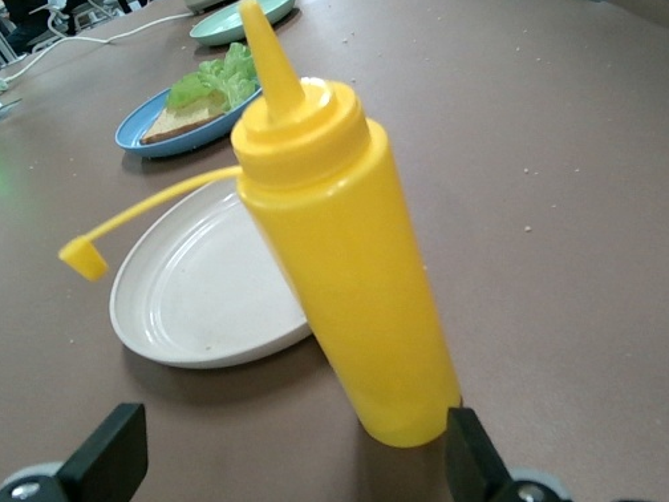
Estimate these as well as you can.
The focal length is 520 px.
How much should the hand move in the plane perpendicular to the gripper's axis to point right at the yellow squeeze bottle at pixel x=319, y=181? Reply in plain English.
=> 0.6 centimeters to the right and 7.6 centimeters up to line up with the yellow squeeze bottle at pixel x=319, y=181.
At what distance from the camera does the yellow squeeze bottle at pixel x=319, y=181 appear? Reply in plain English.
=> The depth is 13.5 centimeters.
